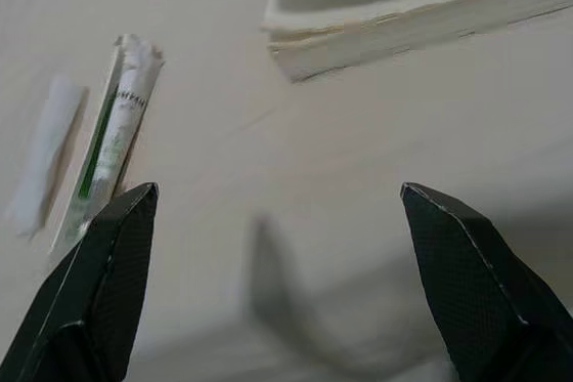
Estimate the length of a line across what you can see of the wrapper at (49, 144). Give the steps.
Real size ≈ 10.9 cm
Endpoints: (19, 235), (71, 80)
Apparent size = √((71 − 19)² + (235 − 80)²) = 163 px
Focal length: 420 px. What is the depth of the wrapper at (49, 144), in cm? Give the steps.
Distance = focal length × real size / apparent size = 420 × 10.9 / 163 = 28.1 cm
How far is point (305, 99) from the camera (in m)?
0.182
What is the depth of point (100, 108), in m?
0.256
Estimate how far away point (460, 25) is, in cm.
15.3
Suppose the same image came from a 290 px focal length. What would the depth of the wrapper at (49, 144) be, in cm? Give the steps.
Distance = focal length × real size / apparent size = 290 × 10.9 / 163 = 19.4 cm
